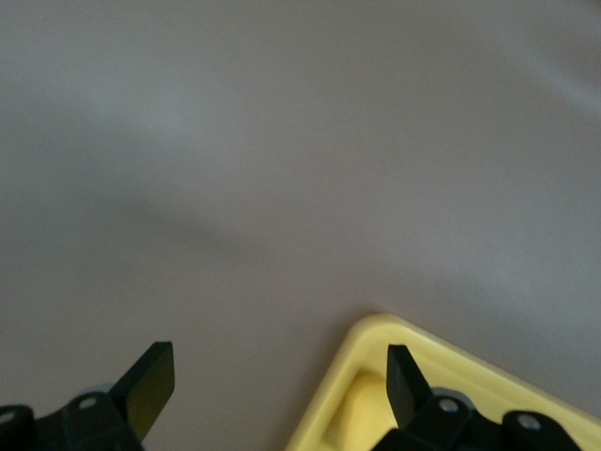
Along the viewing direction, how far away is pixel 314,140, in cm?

Roughly 35.4 centimetres.

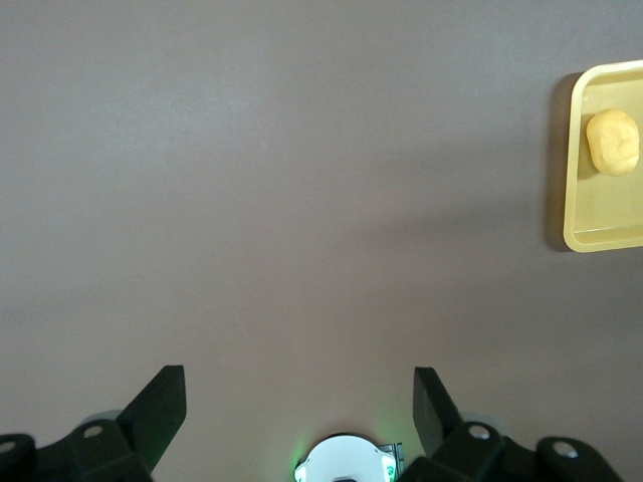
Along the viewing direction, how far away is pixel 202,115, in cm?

Roughly 54.6 centimetres.

